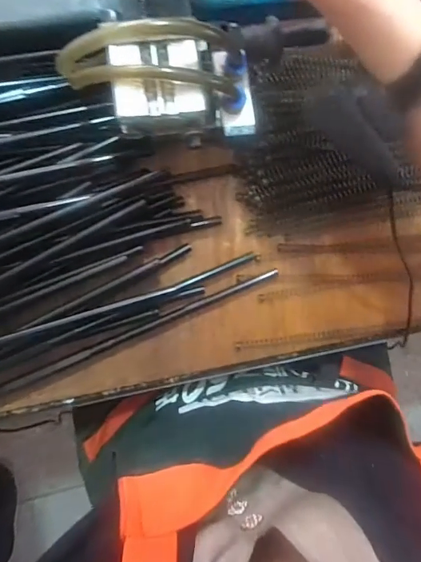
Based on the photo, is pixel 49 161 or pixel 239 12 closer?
pixel 239 12

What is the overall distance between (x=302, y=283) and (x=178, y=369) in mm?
143

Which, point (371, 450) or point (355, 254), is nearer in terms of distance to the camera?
point (371, 450)

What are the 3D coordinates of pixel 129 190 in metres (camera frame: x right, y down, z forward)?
(-0.072, -0.082, 0.405)

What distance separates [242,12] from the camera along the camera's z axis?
0.325m

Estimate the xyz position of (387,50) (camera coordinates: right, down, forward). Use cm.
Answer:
(9.7, -12.7, 23.4)

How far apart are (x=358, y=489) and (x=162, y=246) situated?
256mm

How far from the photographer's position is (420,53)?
23.0cm

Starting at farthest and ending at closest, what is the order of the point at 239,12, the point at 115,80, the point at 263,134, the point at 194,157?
the point at 194,157, the point at 263,134, the point at 239,12, the point at 115,80

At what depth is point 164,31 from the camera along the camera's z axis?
9.67 inches

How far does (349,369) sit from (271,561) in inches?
15.88

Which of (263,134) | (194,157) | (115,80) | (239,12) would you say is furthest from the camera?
(194,157)

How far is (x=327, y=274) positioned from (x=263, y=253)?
6.7cm

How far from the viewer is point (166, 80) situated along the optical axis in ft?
0.831

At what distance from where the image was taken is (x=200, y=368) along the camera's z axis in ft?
1.411

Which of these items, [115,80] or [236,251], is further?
[236,251]

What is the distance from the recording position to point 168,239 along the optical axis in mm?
419

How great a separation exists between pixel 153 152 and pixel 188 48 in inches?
5.76

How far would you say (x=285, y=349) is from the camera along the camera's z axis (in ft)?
1.434

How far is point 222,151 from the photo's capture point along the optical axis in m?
0.407

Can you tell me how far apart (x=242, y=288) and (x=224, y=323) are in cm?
3.8

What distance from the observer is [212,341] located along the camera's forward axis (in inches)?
16.84

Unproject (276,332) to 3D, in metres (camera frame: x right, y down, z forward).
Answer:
(0.065, 0.049, 0.432)
